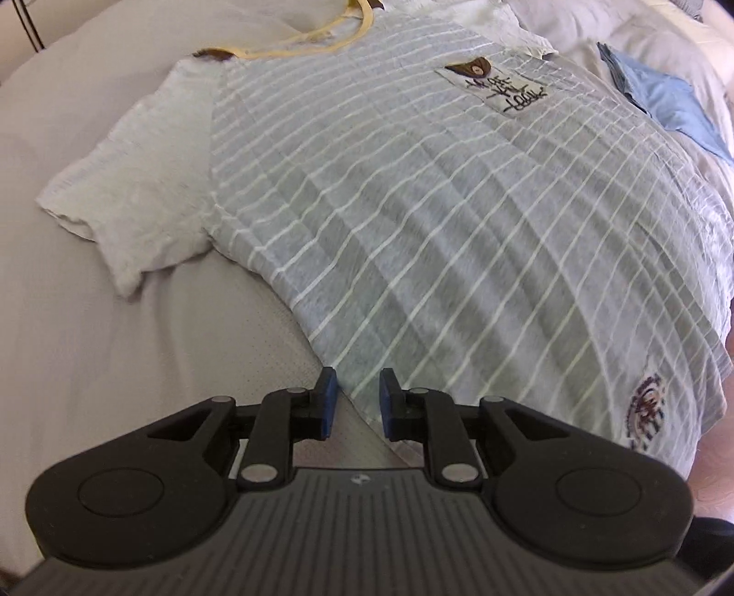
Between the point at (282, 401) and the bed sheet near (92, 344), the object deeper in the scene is the bed sheet near (92, 344).
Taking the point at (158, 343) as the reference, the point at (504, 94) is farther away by 10.6 cm.
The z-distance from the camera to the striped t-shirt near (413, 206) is 20.8 cm.
